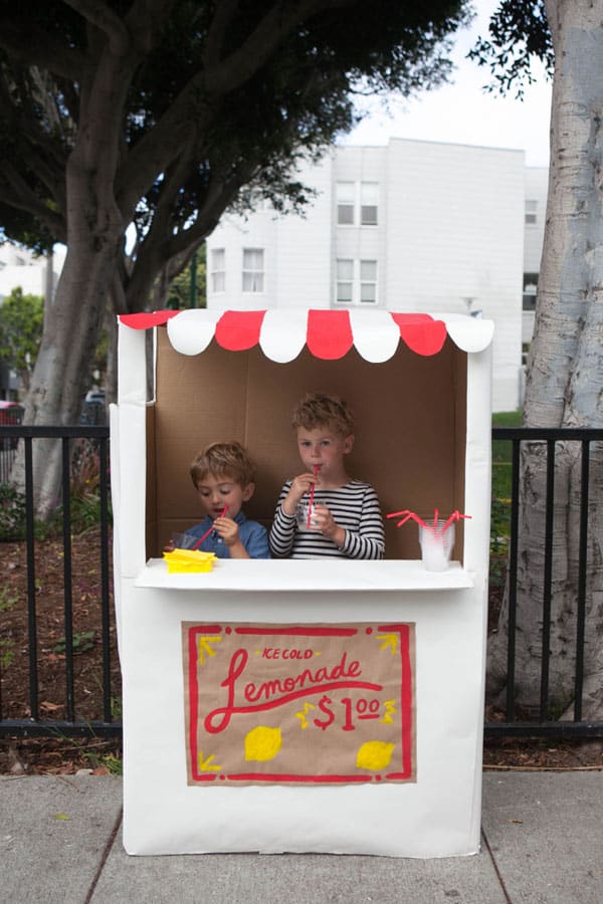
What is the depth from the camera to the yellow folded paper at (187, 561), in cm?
269.3
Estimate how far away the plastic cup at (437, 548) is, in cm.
270.1
